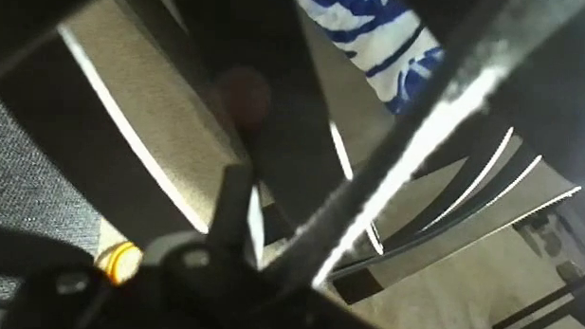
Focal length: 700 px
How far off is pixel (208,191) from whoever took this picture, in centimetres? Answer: Looks like 152.1 centimetres.
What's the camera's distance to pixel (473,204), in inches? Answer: Depth: 13.8 inches.
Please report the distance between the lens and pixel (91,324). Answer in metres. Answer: It's roughly 0.102 metres from the lens.
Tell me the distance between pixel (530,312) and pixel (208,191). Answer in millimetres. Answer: Best guess: 1398 millimetres.
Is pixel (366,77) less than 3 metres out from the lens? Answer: yes
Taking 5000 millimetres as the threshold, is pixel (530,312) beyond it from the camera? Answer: no
